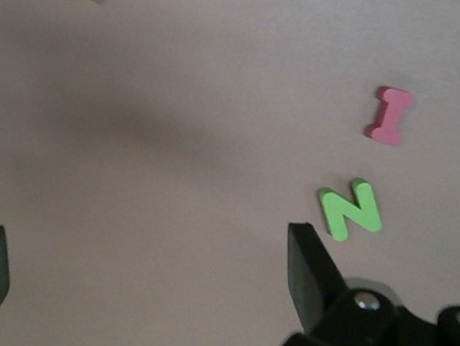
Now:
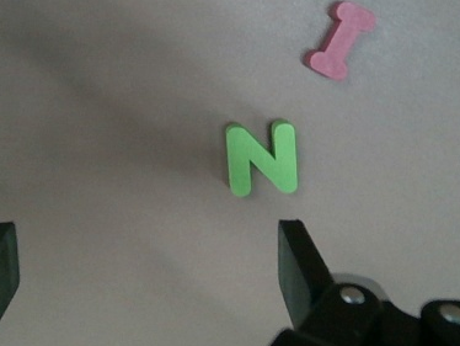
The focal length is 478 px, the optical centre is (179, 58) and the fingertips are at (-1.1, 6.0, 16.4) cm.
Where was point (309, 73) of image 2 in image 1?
[372, 142]
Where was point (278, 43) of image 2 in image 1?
[344, 124]
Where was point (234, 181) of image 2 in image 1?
[334, 230]
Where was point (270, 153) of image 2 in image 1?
[356, 206]
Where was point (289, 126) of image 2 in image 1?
[366, 184]
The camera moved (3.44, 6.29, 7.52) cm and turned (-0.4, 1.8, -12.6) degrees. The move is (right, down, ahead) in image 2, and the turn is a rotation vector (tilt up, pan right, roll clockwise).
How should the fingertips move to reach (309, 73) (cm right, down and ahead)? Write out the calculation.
Same point in image 1: (372, 142)
Lens distortion: small
Corrected for the turn = (372, 142) rotated by (0.4, -1.8, 12.6) degrees = (332, 176)
Disparity in y = 176 - 73 = 103 px
Pixels from centre = 176 - 58 = 118 px
Depth = (focal length · move down - pixels from centre · move ahead) / disparity = (478 · 6.29 - 118 · 7.52) / 103 = (3006.62 - 887.36) / 103 = 2119.26 / 103 = 20.6 cm
Right of the camera = (x - centre x) · depth / focal length = (309 - 179) · 20.6 / 478 = 5.6 cm
Down from the camera = (y - centre y) · depth / focal length = (73 - 58) · 20.6 / 478 = 0.6 cm
Offset = (right, down, depth) - fingertips = (5.6, 0.6, 20.6) - (-1.1, 6.0, 16.4) = (6.7, -5.4, 4.2) cm
Is that point where the fingertips would close? no
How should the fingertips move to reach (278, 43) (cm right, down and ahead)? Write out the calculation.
Same point in image 1: (344, 124)
Lens distortion: small
Corrected for the turn = (344, 124) rotated by (0.4, -1.8, 12.6) degrees = (310, 152)
Disparity in y = 152 - 43 = 109 px
Pixels from centre = 152 - 58 = 94 px
Depth = (focal length · move down - pixels from centre · move ahead) / disparity = (478 · 6.29 - 94 · 7.52) / 109 = (3006.62 - 706.88) / 109 = 2299.74 / 109 = 21.1 cm
Right of the camera = (x - centre x) · depth / focal length = (278 - 179) · 21.1 / 478 = 4.4 cm
Down from the camera = (y - centre y) · depth / focal length = (43 - 58) · 21.1 / 478 = -0.7 cm
Offset = (right, down, depth) - fingertips = (4.4, -0.7, 21.1) - (-1.1, 6.0, 16.4) = (5.5, -6.7, 4.7) cm
Is that point where the fingertips would close? no
